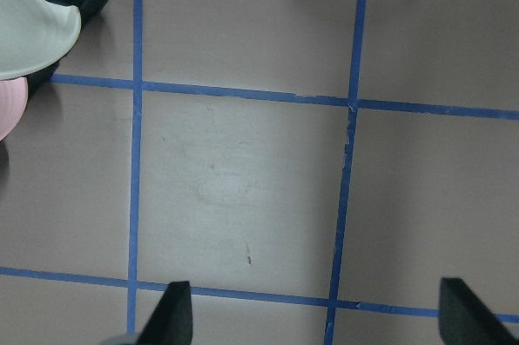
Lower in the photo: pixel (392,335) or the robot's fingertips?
Pixel (392,335) is lower in the photo.

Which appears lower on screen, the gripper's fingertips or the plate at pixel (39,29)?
In the image, the gripper's fingertips appear lower than the plate at pixel (39,29).

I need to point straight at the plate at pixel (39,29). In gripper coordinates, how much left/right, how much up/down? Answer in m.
The gripper should go 0.254 metres left and 0.143 metres up.

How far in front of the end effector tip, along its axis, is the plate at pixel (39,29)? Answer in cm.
25.5 centimetres.

